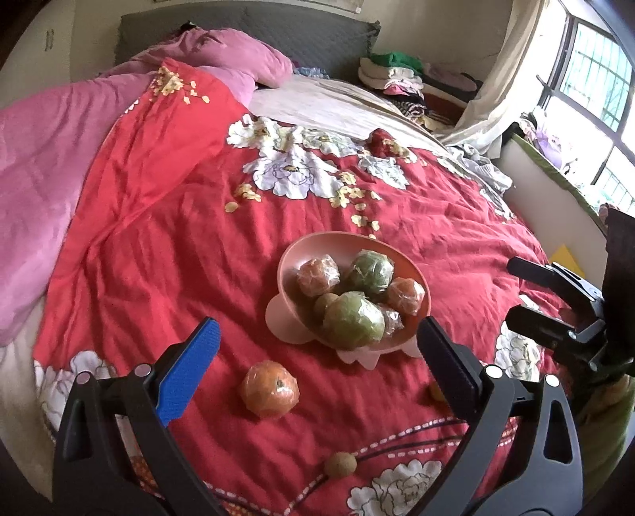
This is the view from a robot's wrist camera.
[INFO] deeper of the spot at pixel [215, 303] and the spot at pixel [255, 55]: spot at pixel [255, 55]
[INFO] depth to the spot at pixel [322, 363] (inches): 7.2
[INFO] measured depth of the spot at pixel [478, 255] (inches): 12.4
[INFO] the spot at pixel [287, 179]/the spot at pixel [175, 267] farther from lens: spot at pixel [287, 179]
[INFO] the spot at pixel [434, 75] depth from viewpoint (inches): 51.6
